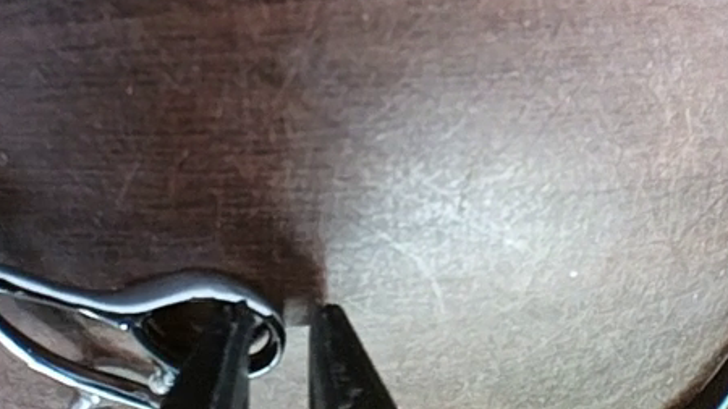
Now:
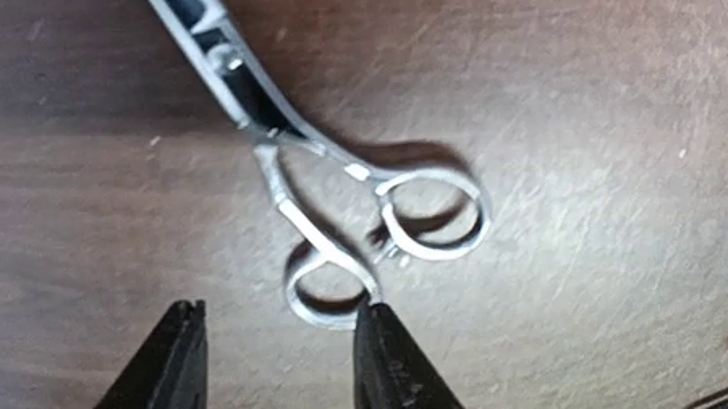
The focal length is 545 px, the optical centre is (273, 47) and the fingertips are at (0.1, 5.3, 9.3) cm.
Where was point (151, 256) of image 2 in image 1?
out of view
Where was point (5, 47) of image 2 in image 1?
out of view
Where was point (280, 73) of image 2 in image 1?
[5, 205]
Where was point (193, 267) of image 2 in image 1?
out of view
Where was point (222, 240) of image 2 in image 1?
out of view
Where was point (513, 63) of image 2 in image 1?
[322, 194]
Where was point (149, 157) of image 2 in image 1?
out of view
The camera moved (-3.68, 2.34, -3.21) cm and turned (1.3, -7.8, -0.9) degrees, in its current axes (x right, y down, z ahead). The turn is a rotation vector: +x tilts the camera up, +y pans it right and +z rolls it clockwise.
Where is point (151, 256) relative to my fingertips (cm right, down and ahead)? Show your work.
Same point in image 1: out of view, so can't triangulate
Depth by eye ≈ 13.7 cm
Right of the camera ≈ -3.3 cm
Down from the camera ≈ 5.6 cm
Offset = (right, down, depth) - fingertips = (-3.3, 5.6, 13.7) - (0.1, 5.3, 9.3) = (-3.4, 0.3, 4.4) cm
Between the fingers? no
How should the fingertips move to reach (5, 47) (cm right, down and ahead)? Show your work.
Same point in image 1: out of view, so can't triangulate
Depth by eye ≈ 12.6 cm
Right of the camera ≈ -6.8 cm
Down from the camera ≈ 0.0 cm
Offset = (right, down, depth) - fingertips = (-6.8, 0.0, 12.6) - (0.1, 5.3, 9.3) = (-6.9, -5.3, 3.3) cm
Between the fingers? no
